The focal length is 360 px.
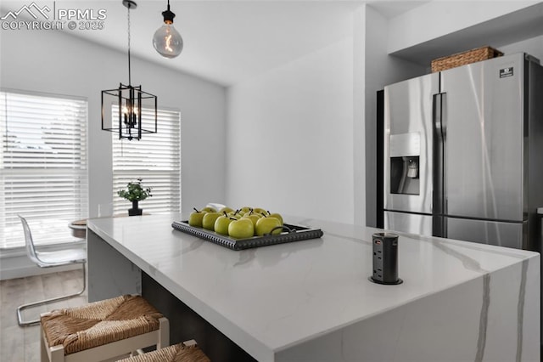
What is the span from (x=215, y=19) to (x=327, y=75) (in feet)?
4.19

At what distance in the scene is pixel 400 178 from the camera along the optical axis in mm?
2887

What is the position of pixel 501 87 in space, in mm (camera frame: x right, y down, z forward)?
(1423, -576, 2238)

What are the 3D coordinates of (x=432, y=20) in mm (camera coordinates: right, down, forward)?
(1297, -1290, 2912)

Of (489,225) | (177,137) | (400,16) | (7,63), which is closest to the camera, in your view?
(489,225)

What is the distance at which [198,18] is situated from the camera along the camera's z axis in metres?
3.62

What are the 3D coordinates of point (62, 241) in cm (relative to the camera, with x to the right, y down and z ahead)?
(-261, 76, 450)

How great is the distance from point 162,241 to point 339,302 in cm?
93

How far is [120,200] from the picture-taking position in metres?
4.91

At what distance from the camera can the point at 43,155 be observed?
172 inches

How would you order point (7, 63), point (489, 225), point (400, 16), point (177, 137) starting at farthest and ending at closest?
point (177, 137)
point (7, 63)
point (400, 16)
point (489, 225)

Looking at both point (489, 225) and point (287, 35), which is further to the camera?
point (287, 35)

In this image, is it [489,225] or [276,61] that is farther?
[276,61]

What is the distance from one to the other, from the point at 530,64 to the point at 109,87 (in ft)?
15.0

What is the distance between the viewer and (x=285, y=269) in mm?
1008

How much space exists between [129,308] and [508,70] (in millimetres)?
2465

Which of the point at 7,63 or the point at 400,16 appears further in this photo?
the point at 7,63

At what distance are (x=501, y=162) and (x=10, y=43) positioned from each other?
5.03 m

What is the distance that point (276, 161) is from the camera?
15.2 feet

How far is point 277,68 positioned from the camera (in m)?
4.57

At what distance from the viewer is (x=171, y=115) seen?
534 centimetres

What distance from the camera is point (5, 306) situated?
331 cm

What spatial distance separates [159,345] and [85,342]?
0.26 m
